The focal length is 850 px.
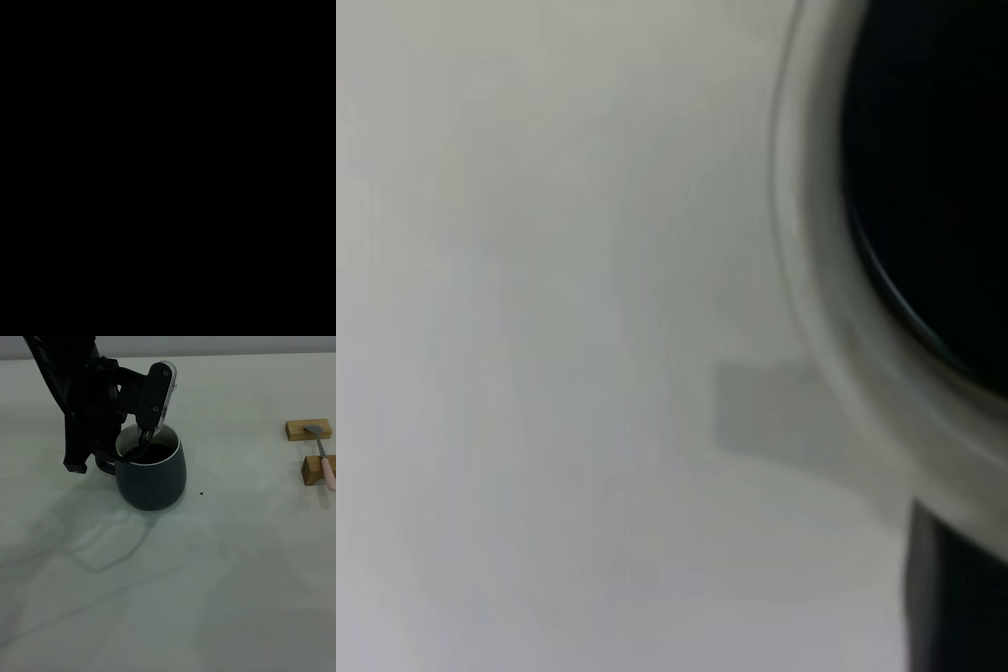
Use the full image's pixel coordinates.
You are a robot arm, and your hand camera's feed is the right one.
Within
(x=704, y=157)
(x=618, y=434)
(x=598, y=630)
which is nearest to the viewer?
(x=704, y=157)

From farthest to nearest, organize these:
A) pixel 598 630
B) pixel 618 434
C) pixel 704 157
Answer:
pixel 598 630 > pixel 618 434 > pixel 704 157

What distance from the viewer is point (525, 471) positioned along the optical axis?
246mm

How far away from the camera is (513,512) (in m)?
0.252

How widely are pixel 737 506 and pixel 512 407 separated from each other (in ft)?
0.224

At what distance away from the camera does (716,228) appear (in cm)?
21.1

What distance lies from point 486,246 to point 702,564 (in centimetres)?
10.4

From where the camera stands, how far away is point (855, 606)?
0.731 feet

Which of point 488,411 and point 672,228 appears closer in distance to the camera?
point 672,228

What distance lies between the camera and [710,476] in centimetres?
22.6

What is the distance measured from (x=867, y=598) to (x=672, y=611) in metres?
0.056

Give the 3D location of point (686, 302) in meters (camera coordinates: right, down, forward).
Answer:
(0.004, -0.009, 0.217)

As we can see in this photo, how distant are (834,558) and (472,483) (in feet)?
0.351

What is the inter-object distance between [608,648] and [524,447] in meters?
0.067

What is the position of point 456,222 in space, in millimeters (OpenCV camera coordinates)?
(-57, -30, 232)

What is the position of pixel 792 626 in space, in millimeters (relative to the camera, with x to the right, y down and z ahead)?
(33, 79, 231)

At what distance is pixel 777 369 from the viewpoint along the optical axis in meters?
0.214

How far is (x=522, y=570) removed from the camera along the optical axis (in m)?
0.258

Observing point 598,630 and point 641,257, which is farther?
point 598,630

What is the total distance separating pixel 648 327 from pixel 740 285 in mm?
27

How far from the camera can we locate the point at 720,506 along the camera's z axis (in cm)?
22.7

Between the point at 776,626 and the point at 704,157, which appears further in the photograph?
the point at 776,626

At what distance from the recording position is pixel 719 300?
213 millimetres
